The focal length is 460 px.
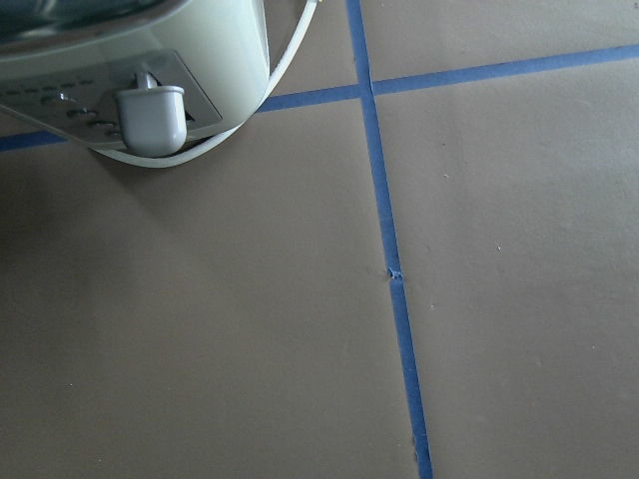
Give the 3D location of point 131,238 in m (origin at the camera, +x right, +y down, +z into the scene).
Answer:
(-0.131, -0.003, 0.323)

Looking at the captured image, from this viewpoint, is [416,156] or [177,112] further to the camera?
[416,156]

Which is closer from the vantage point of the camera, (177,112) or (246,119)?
(177,112)

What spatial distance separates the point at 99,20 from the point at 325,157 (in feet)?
0.64

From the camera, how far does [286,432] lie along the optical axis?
0.33 meters

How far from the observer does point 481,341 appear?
32.8cm

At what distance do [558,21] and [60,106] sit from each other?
0.33m

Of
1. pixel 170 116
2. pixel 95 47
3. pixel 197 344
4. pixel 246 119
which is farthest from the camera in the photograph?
pixel 197 344

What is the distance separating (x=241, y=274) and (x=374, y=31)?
19.6cm

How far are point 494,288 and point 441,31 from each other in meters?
0.19

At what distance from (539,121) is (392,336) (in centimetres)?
18.5

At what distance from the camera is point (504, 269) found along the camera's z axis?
1.078 ft

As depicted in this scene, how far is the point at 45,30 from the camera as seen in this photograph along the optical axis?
147mm

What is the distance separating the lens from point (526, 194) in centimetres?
32.9

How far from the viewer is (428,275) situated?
1.074 ft

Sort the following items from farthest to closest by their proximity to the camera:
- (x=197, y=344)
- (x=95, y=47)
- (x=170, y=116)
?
(x=197, y=344) > (x=170, y=116) > (x=95, y=47)

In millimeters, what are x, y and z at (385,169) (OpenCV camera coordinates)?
(46, -52, 327)

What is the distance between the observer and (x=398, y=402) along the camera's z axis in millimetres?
326

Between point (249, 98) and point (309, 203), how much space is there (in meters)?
0.08

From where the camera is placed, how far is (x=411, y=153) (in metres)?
0.33

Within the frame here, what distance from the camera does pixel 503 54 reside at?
33.0cm

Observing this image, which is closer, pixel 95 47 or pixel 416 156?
pixel 95 47

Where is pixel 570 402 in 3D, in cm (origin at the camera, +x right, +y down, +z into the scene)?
(17.8, 11.4, 32.9)
